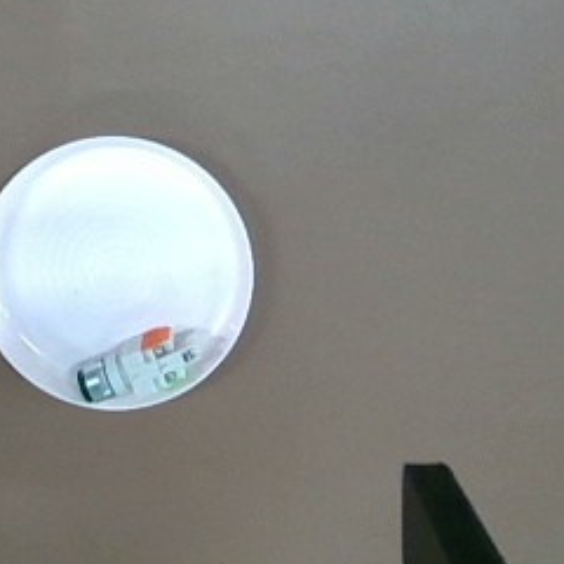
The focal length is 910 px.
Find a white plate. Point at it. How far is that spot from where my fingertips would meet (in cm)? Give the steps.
Where the fingertips would meet: at (135, 483), depth ~ 16.4 cm
White plate: at (113, 240), depth ~ 61.2 cm
Ahead = object depth - fingertip depth = 61.2 - 16.4 = 44.8 cm
Right of the fingertips ~ -4.4 cm
Down from the fingertips ~ 0.0 cm
Total distance = sqrt(ahead**2 + right**2 + down**2) = sqrt(44.8**2 + (-4.4)**2 + 0.0**2) = 45.0 cm
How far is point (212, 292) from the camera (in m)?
0.613
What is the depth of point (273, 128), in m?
0.608
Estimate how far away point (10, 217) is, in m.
0.605
